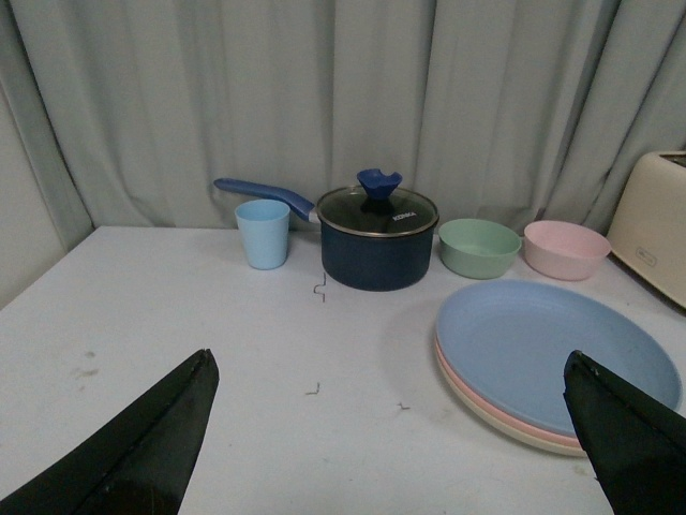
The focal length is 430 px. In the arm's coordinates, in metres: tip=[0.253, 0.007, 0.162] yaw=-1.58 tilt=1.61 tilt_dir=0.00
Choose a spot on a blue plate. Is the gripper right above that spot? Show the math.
Blue plate: pixel (552, 348)
Where the gripper would land: below the picture
Error right in the picture ≈ 0.233 m
Error up in the picture ≈ 0.298 m
Picture right, in the arm's axes = (cos(yaw), sin(yaw)) = (cos(-1.58), sin(-1.58)) = (-0.009, -1.000)
Picture up, in the arm's axes = (-sin(yaw), cos(yaw)) = (1.000, -0.009)
Move = error right * picture right + error up * picture up = 0.233 * (-0.009, -1.000) + 0.298 * (1.000, -0.009) = (0.296, -0.236) m
New position = tip + move = (0.253, 0.007) + (0.296, -0.236) = (0.549, -0.229) m
Distance to move = sqrt(0.296^2 + (-0.236)^2) = 0.379 m
Lined up (within 0.02 m)? 0.379 >= 0.02, so no
